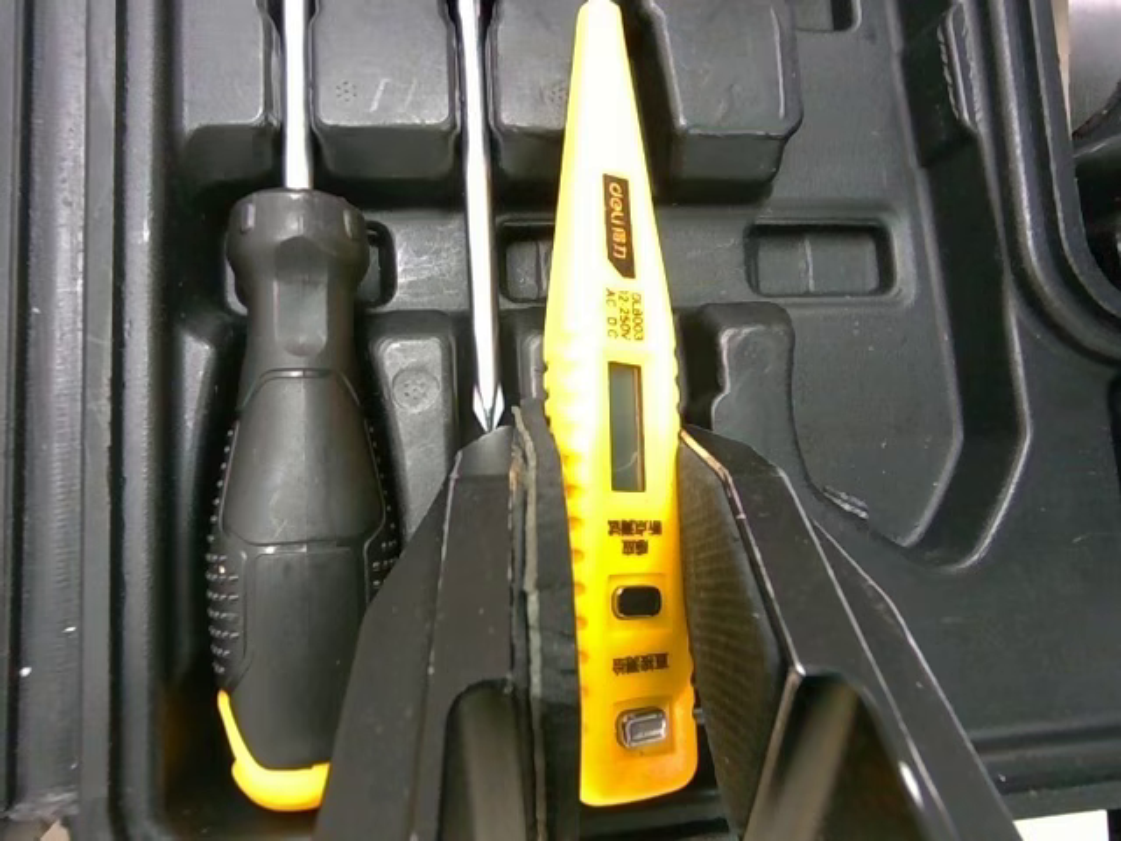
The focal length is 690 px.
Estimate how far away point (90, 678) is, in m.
0.086
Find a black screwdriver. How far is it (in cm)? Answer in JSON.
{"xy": [288, 473], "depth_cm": 9.4}
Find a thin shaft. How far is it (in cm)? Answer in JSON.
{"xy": [470, 209], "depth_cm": 11.2}
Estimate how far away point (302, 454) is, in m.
0.095
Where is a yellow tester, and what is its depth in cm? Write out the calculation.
Position in the image: (603, 263)
Opposite edges: (543, 405), (678, 399)
Apparent size = √((678 - 543)² + (405 - 399)²) = 135 px
Physical size ≈ 1.8 cm
Distance = focal length × physical size / apparent size = 690 × 1.8 / 135 = 9.2 cm
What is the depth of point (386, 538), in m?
0.099
